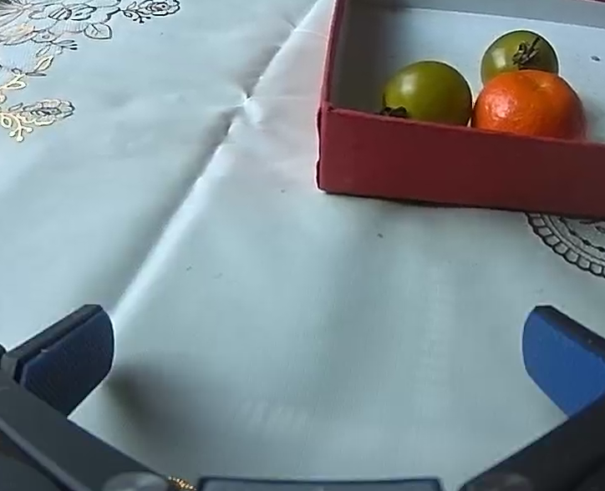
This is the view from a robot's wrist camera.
Question: distance from camera to the tablecloth at column 254, row 283? A rough figure will do.
Answer: Approximately 19cm.

Question: distance from camera to the surface at column 599, row 197? A rough figure will do.
Answer: Approximately 20cm.

Question: distance from camera to the surface at column 319, row 345? A rough figure will do.
Answer: Approximately 17cm.

Question: distance from camera to the surface at column 119, row 487? A rough figure will do.
Answer: Approximately 7cm.

Question: distance from camera to the surface at column 17, row 119? A rough figure will do.
Answer: Approximately 25cm.

Question: distance from camera to the surface at column 536, row 124? A rough figure will do.
Answer: Approximately 20cm.

Question: Work out how far the surface at column 492, row 150 is from the camera's viewpoint. A rough figure will do.
Answer: Somewhere near 19cm.

Question: distance from camera to the surface at column 327, row 386? A rough figure will do.
Answer: Roughly 16cm from the viewpoint.

